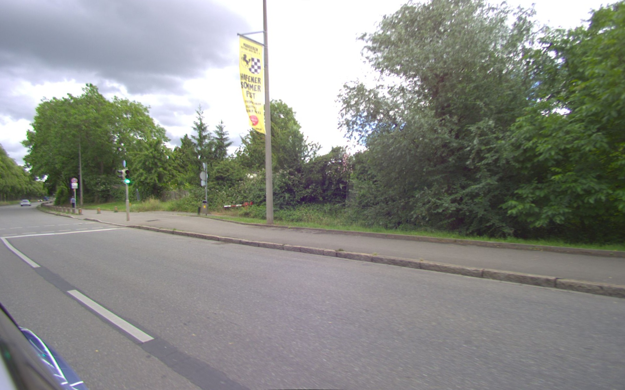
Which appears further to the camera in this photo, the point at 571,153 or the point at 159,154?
the point at 159,154

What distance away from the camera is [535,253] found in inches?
272

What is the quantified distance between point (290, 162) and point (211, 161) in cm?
986

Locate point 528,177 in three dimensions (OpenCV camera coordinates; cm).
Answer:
(691, -50, 1017)

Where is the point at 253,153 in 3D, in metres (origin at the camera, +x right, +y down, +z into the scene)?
(-6.01, -4.39, 36.21)

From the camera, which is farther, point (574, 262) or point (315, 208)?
point (315, 208)

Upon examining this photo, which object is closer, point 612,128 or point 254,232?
point 612,128

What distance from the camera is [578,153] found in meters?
7.46

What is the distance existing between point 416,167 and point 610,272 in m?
7.82

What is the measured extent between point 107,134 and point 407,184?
41.8 m

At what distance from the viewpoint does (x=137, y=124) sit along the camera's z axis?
4658 cm

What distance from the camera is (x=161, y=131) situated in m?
49.4

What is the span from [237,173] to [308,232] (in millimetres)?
19511

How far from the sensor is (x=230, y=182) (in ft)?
94.3

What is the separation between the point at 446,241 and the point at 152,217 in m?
20.9

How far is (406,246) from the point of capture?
838 centimetres

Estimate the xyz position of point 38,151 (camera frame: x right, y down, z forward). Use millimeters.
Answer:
(-40642, -6223, 48990)

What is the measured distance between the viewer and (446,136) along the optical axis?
32.2ft

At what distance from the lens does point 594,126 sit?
735 cm

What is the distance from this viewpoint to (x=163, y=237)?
529 inches

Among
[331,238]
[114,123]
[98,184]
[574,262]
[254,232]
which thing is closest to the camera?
[574,262]

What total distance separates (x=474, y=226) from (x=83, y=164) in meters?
51.8

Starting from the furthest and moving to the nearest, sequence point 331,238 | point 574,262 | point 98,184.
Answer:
point 98,184 > point 331,238 > point 574,262
